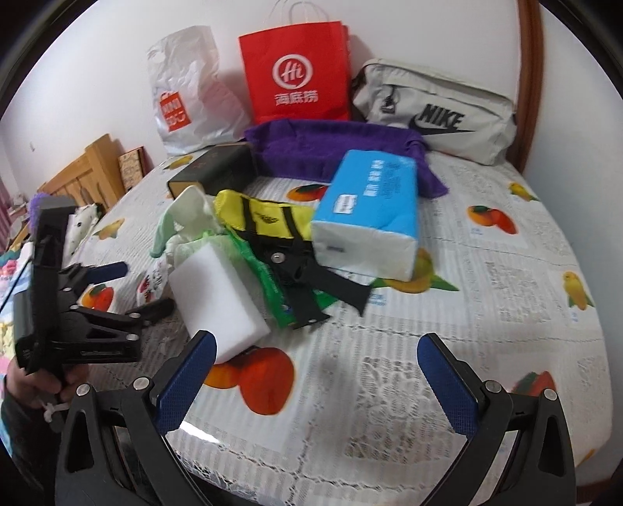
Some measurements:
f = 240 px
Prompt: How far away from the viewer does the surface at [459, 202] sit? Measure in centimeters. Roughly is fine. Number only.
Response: 29

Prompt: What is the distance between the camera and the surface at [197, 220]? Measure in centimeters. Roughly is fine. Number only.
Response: 23

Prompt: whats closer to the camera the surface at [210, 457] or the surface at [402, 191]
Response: surface at [210, 457]

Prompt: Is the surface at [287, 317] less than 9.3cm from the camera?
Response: No

